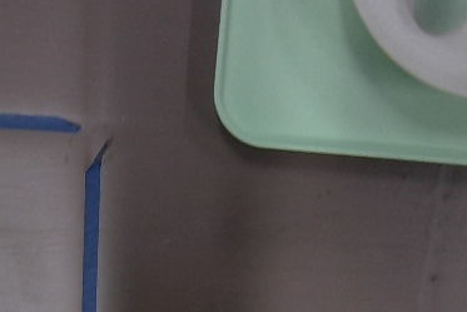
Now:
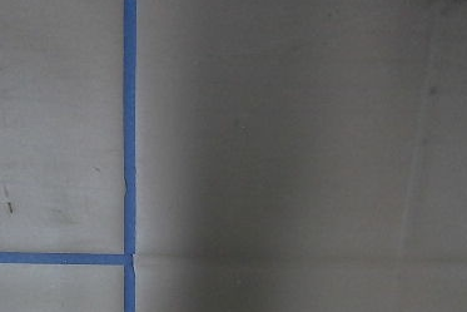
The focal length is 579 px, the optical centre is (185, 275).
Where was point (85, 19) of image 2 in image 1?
[42, 191]
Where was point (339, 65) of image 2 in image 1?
[330, 249]
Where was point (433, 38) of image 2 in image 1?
[434, 223]
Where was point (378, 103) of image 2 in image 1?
[372, 289]
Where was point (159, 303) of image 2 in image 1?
out of view
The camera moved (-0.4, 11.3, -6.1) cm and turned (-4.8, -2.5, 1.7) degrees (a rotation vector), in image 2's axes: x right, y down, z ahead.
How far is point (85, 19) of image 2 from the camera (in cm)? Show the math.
Same point in image 1: (42, 191)
Lens distortion: small
With the camera's turn undone = (42, 191) rotated by (4.8, 2.5, -1.7) degrees = (63, 146)
Parallax in y = 146 − 19 = 127 px
Pixels from centre = 146 − 275 = -129 px
Depth = (focal length × move down − pixels from centre × move ahead) ÷ parallax = (579 × 11.3 − (-129) × (-6.1)) ÷ 127 = (6542.7 − 786.9) ÷ 127 = 5755.8 ÷ 127 = 45.3 cm
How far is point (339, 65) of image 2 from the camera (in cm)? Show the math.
Same point in image 1: (330, 249)
Lens distortion: small
With the camera's turn undone = (330, 249) rotated by (4.8, 2.5, -1.7) degrees = (357, 195)
Parallax in y = 195 − 65 = 130 px
Pixels from centre = 195 − 275 = -80 px
Depth = (focal length × move down − pixels from centre × move ahead) ÷ parallax = (579 × 11.3 − (-80) × (-6.1)) ÷ 130 = (6542.7 − 488) ÷ 130 = 6054.7 ÷ 130 = 46.6 cm
